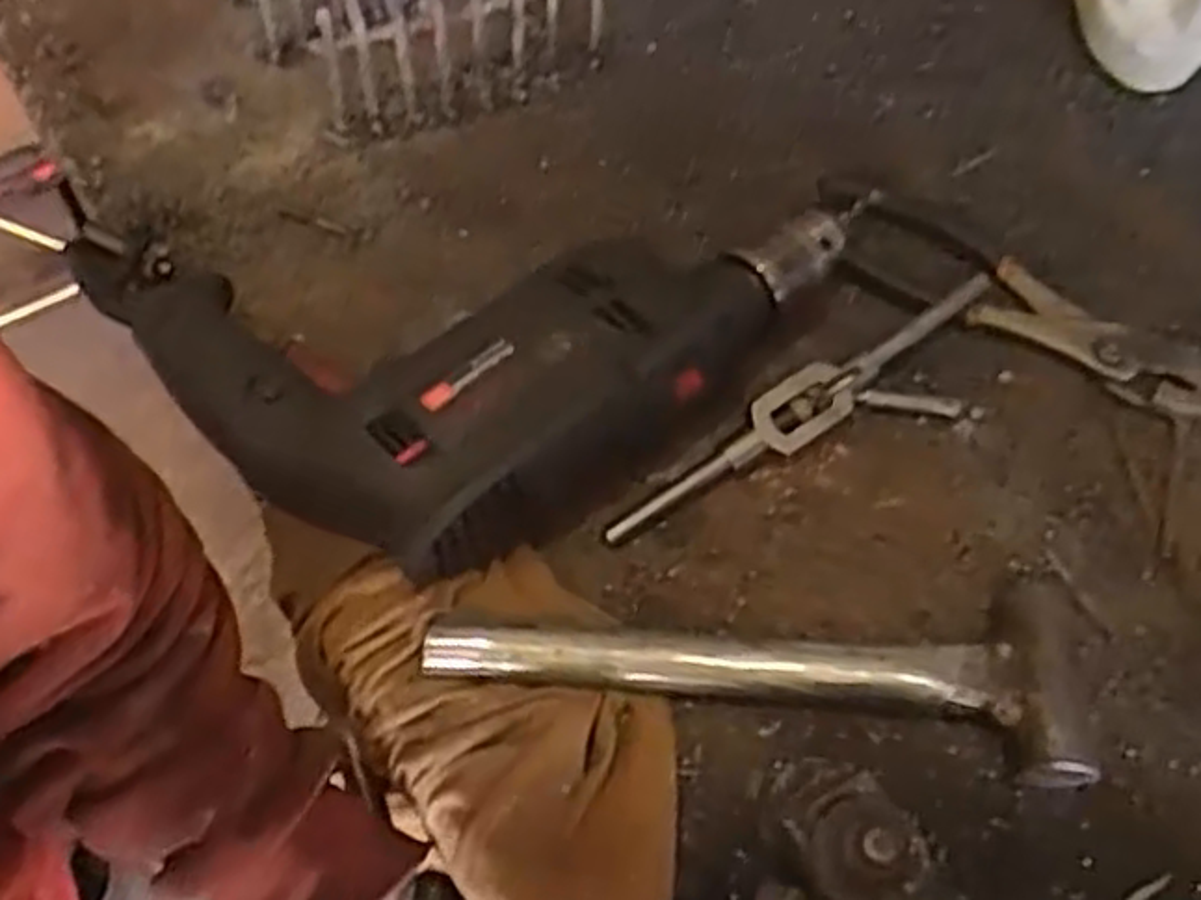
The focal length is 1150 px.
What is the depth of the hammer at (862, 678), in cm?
44.0
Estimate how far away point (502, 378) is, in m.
0.469
